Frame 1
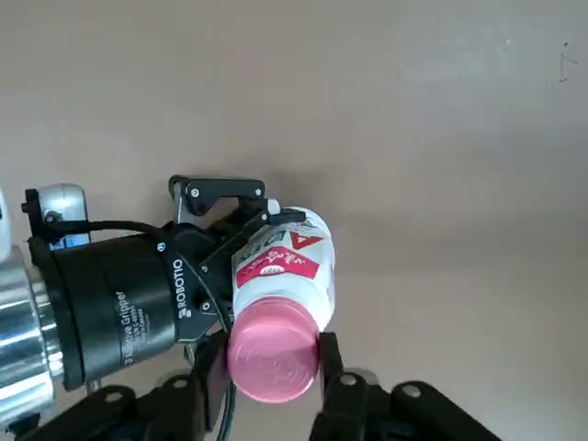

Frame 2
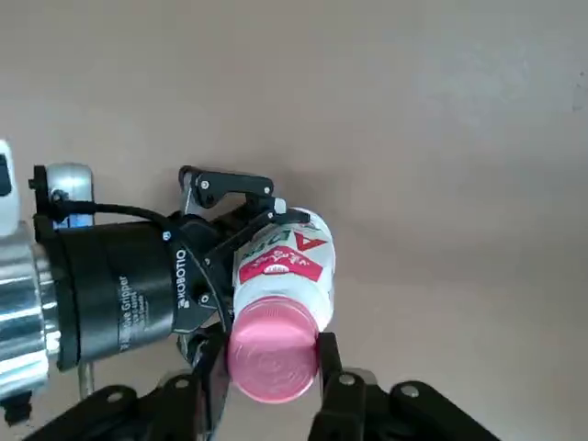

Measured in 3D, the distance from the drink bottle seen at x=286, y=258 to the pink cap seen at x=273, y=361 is 6.3 cm.
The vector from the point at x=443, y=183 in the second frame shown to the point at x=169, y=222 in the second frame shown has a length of 24.3 cm.
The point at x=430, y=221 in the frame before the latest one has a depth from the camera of 33.3 cm.
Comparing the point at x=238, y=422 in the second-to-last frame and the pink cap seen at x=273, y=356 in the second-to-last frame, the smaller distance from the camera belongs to the pink cap seen at x=273, y=356 in the second-to-last frame.
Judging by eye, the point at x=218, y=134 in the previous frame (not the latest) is 32.6 cm from the camera.
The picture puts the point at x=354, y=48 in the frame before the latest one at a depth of 30.6 cm.
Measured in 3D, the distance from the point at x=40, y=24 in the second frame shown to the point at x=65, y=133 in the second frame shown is 9.4 cm.
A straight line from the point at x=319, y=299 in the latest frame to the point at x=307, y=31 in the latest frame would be 24.0 cm long.
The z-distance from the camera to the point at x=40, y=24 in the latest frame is 31.7 cm.
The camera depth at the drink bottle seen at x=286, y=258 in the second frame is 19.7 cm.
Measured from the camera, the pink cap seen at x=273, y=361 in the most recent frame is 14.6 cm away.
